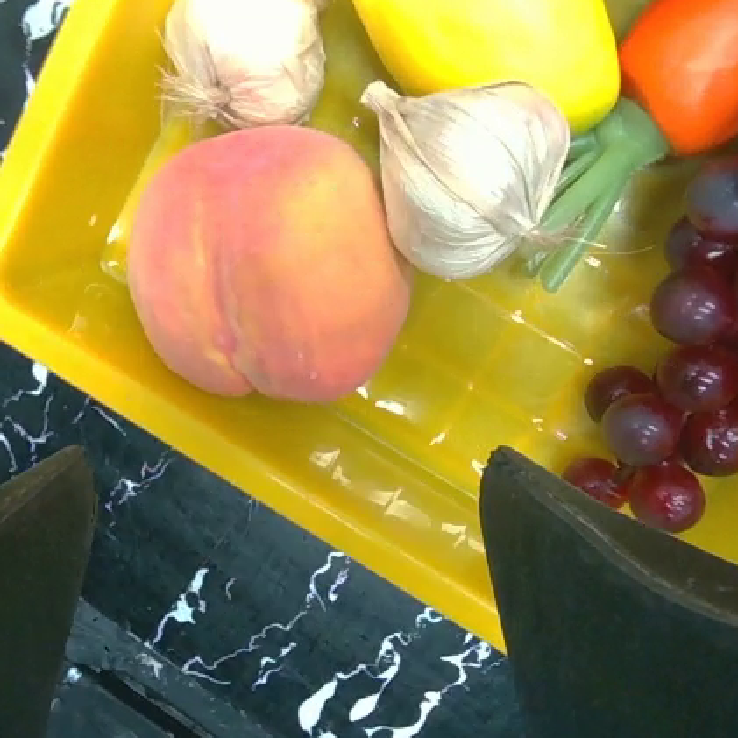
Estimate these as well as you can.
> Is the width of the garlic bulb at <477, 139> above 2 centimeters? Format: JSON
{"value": true}
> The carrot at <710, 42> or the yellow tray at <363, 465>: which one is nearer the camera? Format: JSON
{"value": "carrot"}
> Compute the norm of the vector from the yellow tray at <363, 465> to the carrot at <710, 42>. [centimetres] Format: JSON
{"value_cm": 15.1}
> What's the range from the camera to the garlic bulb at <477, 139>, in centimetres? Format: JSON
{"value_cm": 17.4}
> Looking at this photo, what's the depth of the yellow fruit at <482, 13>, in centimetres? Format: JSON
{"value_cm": 18.9}
